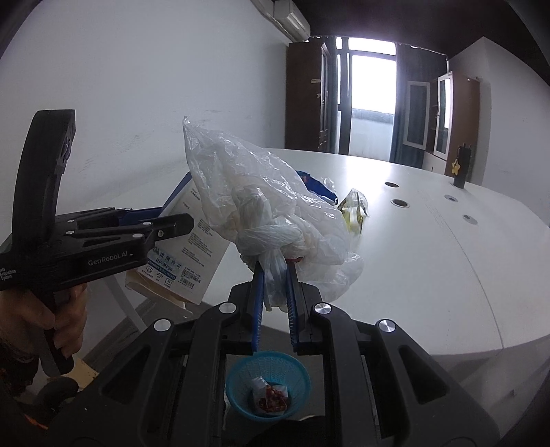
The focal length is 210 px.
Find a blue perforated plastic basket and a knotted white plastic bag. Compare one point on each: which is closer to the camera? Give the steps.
Blue perforated plastic basket: pixel (279, 368), depth ≈ 64.9 cm
Knotted white plastic bag: pixel (256, 202), depth ≈ 11.6 cm
Depths: 11.6 < 64.9
Answer: knotted white plastic bag
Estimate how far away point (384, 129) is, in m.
2.929
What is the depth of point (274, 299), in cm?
11.5
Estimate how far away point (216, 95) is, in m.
1.222
